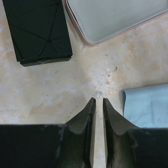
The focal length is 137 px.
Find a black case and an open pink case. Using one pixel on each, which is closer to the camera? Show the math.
Black case: pixel (38, 29), depth ≈ 12.7 cm
Open pink case: pixel (125, 14), depth ≈ 19.4 cm
Depths: 12.7 < 19.4
Closer: black case
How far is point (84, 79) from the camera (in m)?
0.18
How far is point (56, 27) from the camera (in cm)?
13.5
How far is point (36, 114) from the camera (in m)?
0.16
